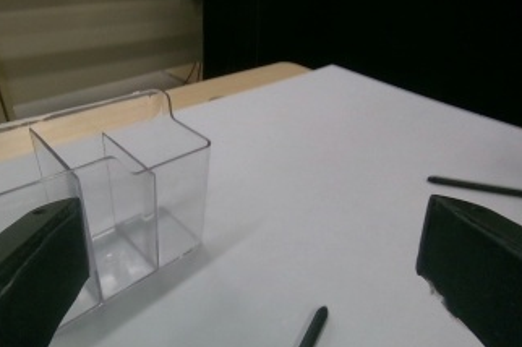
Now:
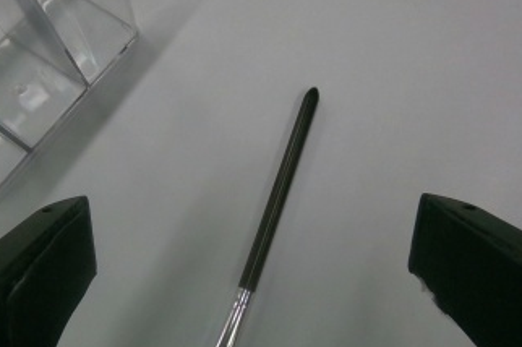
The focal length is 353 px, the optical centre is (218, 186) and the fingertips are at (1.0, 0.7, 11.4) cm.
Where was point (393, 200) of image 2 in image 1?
out of view
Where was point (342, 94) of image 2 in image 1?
[348, 319]
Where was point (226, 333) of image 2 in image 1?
out of view
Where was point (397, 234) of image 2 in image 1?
out of view
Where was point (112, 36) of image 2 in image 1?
[182, 242]
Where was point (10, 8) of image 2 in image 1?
[131, 208]
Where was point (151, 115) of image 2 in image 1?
[196, 300]
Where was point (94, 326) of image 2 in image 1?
out of view
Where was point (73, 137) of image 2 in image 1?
[135, 301]
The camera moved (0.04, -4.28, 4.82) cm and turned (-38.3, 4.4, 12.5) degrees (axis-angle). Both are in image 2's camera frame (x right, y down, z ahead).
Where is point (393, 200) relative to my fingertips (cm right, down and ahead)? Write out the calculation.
Same point in image 1: out of view, so can't triangulate
Depth ≈ 16.3 cm
Right of the camera = (x − centre x) × depth / focal length = (393 − 218) × 16.3 / 353 = 8.1 cm
Down from the camera = (y − centre y) × depth / focal length = (200 − 186) × 16.3 / 353 = 0.6 cm
Offset = (right, down, depth) − fingertips = (8.1, 0.6, 16.3) − (1.0, 0.7, 11.4) = (7.1, -0.1, 4.9) cm
If I closed now, would that point be between the fingertips? no
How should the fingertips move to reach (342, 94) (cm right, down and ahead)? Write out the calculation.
Same point in image 1: (348, 319)
Lens distortion: small
Without the rotation = (348, 319) rotated by (38.3, -4.4, -12.5) degrees = (317, 47)
Disparity in y = 47 − 94 = -47 px
Pixels from centre = 47 − 186 = -139 px
Depth = (focal length × move down − pixels from centre × move ahead) / disparity = (353 × (-4.28) − (-139) × 4.82) / (-47) = (-1510.84 − (-669.98)) / (-47) = -840.86 / (-47) = 17.9 cm
Right of the camera = (x − centre x) × depth / focal length = (342 − 218) × 17.9 / 353 = 6.3 cm
Down from the camera = (y − centre y) × depth / focal length = (94 − 186) × 17.9 / 353 = -4.7 cm
Offset = (right, down, depth) − fingertips = (6.3, -4.7, 17.9) − (1.0, 0.7, 11.4) = (5.3, -5.4, 6.5) cm
If I closed now, would that point be between the fingertips? no
